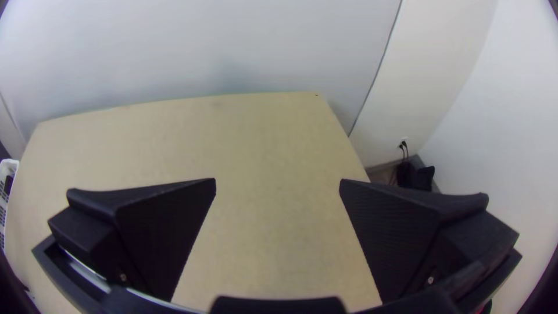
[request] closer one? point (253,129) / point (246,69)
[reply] Point (253,129) is in front.
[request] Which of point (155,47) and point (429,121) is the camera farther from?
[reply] My answer is point (429,121).
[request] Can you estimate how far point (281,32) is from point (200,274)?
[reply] About 58.9 centimeters, straight-line.
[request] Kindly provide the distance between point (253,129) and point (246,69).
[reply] About 21.5 centimeters.
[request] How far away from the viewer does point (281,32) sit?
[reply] Looks like 51.2 centimeters.
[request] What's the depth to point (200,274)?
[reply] Its depth is about 24.0 centimeters.
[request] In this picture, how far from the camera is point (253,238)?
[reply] I'd say 29.7 centimeters.
